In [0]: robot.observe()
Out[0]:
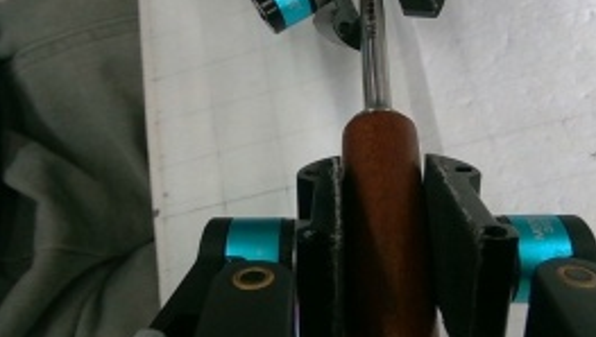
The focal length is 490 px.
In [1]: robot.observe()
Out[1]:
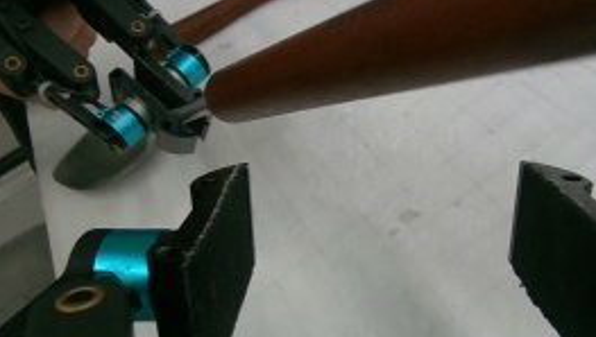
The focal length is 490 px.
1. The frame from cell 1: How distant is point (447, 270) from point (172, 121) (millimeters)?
123 millimeters
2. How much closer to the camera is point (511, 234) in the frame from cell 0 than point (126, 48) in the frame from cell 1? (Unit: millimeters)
149 millimeters
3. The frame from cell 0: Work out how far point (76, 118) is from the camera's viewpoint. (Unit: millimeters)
289 millimeters
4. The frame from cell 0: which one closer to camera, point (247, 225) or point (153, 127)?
point (247, 225)
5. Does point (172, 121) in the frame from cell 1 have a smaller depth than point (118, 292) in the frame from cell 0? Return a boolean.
true
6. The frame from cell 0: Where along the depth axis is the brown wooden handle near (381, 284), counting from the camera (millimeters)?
82 millimeters
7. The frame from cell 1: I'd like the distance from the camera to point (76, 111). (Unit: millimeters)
194 millimeters
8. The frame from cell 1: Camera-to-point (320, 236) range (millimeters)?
222 millimeters
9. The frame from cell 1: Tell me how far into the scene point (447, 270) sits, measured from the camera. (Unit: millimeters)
191 millimeters
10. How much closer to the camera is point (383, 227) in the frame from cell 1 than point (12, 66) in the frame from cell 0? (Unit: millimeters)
78 millimeters
